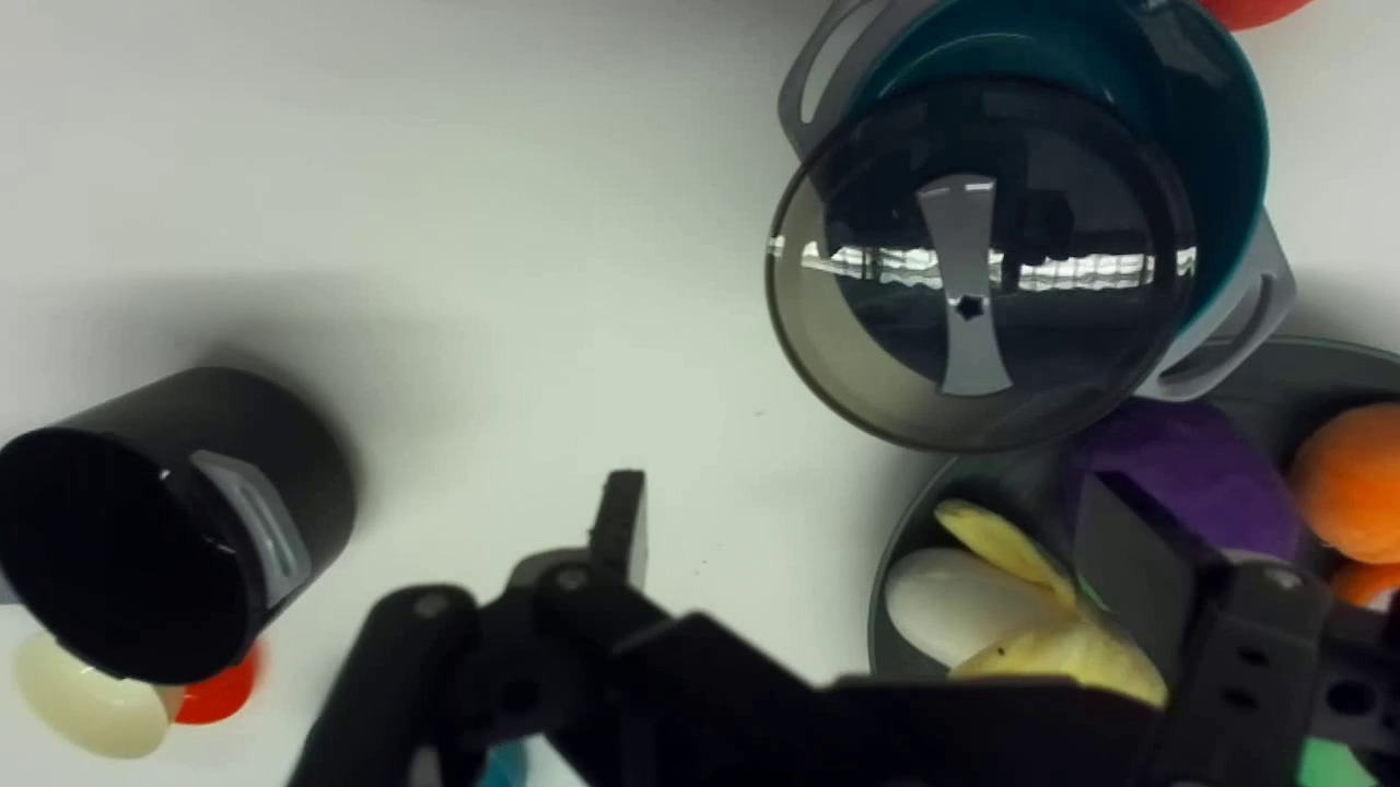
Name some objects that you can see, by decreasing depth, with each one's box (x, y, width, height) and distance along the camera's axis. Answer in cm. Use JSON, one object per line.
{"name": "red plastic object", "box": [174, 643, 87, 82], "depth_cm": 42.5}
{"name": "white toy egg", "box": [14, 633, 170, 126], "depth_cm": 40.8}
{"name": "black cup", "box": [0, 367, 355, 317], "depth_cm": 37.6}
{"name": "white toy egg", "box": [885, 549, 188, 118], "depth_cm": 30.2}
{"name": "dark gray plate", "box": [868, 338, 532, 341], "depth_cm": 29.0}
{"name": "yellow toy banana", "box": [935, 501, 232, 206], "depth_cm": 28.9}
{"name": "orange toy fruit", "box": [1291, 403, 109, 161], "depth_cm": 27.4}
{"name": "purple toy eggplant", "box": [1065, 399, 238, 161], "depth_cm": 26.2}
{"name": "teal pot", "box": [779, 0, 517, 401], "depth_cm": 21.4}
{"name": "teal plastic object", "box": [848, 0, 421, 320], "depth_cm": 21.4}
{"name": "glass pot lid", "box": [767, 79, 428, 374], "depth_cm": 21.3}

